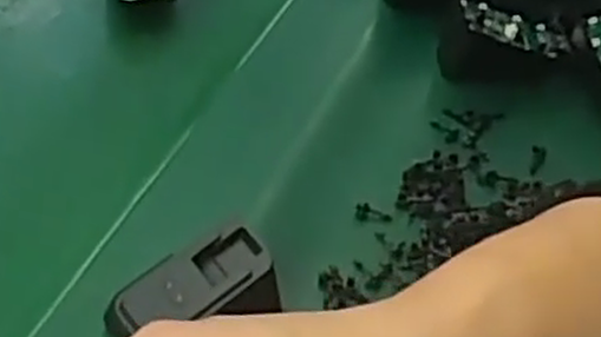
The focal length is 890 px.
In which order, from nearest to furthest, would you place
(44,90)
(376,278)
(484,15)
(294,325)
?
(294,325)
(376,278)
(484,15)
(44,90)

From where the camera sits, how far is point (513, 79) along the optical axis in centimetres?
49.6

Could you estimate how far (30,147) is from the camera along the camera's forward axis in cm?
65.8

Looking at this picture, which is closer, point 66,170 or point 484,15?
point 484,15

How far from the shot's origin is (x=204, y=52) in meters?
0.546

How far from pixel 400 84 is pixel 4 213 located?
344 mm

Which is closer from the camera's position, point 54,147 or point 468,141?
point 468,141

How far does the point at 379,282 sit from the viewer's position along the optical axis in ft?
1.303

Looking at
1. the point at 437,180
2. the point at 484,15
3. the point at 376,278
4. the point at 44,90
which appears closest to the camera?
the point at 376,278

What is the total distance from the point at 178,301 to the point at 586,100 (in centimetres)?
25.5

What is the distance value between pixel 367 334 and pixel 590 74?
1.008 feet

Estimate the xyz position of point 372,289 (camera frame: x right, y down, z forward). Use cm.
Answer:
(3.1, 5.3, 39.5)

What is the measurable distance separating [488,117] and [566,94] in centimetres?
4.5

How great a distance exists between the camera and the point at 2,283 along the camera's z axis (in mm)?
694

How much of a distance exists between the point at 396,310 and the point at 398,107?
261 millimetres

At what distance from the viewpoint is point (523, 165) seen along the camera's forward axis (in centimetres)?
45.6

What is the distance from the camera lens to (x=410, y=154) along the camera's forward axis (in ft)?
1.502

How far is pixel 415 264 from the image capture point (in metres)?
0.403

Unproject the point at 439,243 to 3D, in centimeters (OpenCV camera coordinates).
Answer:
(6.2, 3.4, 40.9)

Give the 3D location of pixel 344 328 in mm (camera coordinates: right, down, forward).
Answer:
(11, 40, 226)

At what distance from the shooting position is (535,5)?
20.77 inches

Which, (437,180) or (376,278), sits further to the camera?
(437,180)

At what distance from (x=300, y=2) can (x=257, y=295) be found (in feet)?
0.799
